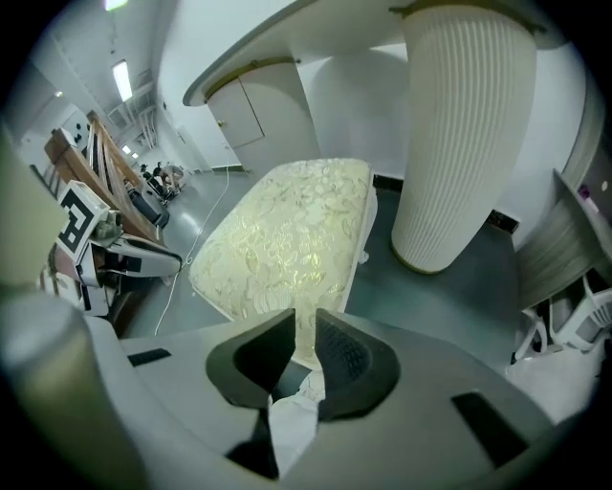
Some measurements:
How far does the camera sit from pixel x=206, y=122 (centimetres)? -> about 128.4 centimeters
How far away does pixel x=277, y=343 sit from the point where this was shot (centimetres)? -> about 8.4 centimeters
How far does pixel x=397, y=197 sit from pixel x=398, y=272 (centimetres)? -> about 39.0 centimeters
